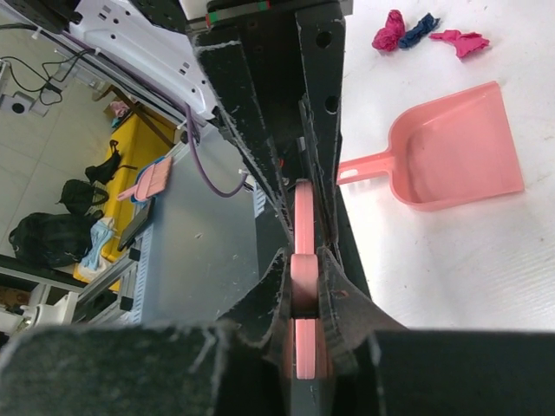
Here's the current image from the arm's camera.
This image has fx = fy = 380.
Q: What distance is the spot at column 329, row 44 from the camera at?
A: I'd say 17.1 cm.
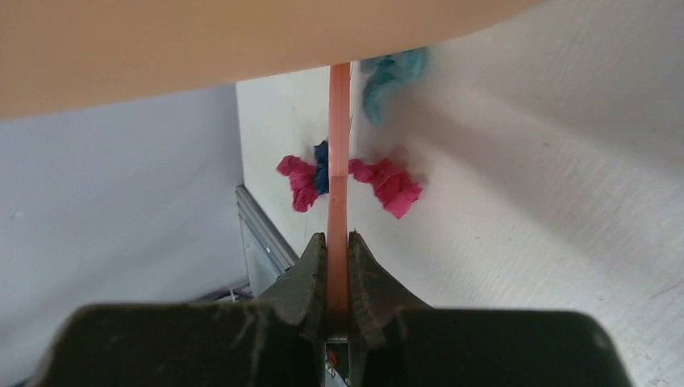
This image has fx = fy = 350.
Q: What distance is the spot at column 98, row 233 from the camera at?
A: I'd say 55.1 cm.
